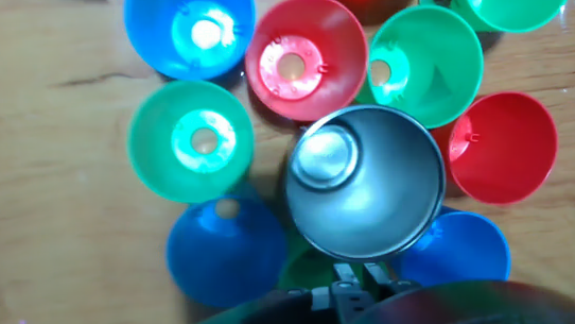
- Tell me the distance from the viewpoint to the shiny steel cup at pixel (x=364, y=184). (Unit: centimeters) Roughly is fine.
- ~38 centimeters
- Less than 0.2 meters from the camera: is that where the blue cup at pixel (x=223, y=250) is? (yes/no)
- No
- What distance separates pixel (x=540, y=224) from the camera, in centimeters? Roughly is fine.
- ~44 centimeters
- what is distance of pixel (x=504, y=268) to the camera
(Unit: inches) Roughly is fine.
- ~13 inches
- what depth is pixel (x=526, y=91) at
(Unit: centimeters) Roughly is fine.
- ~42 centimeters
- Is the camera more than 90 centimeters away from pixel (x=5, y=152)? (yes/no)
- No
